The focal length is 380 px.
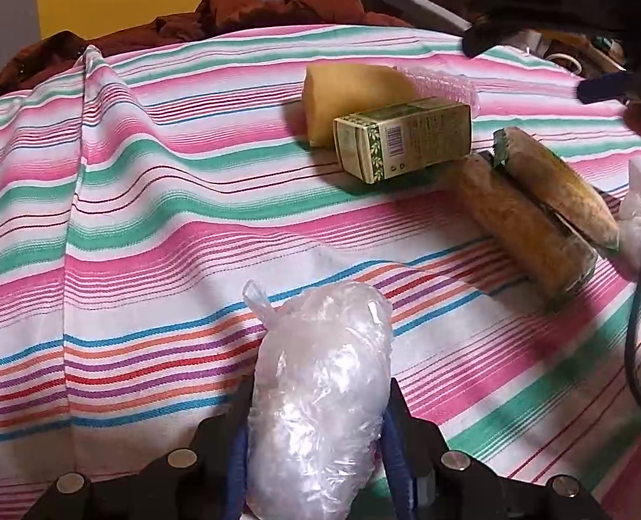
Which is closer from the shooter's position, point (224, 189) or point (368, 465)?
point (368, 465)

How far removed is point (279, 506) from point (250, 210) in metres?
0.13

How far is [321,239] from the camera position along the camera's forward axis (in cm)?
16.9

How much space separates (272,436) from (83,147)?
0.19 m

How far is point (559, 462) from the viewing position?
0.367 feet

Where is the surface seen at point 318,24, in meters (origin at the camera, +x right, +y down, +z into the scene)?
(-0.002, -0.267, 0.370)

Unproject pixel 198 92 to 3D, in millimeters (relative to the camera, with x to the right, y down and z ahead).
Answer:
(-86, -120, 243)

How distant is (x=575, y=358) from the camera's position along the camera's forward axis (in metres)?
0.14

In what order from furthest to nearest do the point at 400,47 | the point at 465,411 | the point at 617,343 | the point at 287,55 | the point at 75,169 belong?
the point at 400,47 > the point at 287,55 > the point at 75,169 > the point at 617,343 > the point at 465,411

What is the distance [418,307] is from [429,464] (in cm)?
8.3

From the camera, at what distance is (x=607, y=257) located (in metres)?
0.20

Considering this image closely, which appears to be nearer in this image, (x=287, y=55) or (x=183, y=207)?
(x=183, y=207)

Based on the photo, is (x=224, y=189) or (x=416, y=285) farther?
(x=224, y=189)

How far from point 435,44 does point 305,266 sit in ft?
1.15

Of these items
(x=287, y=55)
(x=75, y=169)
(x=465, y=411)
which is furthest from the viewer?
(x=287, y=55)

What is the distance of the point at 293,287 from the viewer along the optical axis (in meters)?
0.15

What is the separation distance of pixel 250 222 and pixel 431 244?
86mm

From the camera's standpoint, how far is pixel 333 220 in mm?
179

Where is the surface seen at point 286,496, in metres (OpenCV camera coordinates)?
(-0.009, 0.060, 0.083)

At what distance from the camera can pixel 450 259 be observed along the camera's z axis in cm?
17.3

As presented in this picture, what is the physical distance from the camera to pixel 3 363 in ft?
0.34

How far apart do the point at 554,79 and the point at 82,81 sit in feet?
1.85

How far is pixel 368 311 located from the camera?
0.11 metres
